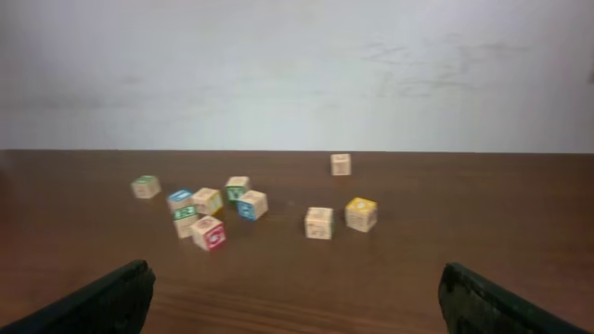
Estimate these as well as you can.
Operator: Would pulling the yellow-faced cube at (362, 208) toward the blue-faced cube at (252, 202) mean dragging it to the left in the image?
Robot: yes
Operator: Could a small leftward step, from the camera's view, help line the gripper up with the blue-faced cube at (252, 202)?
Robot: yes
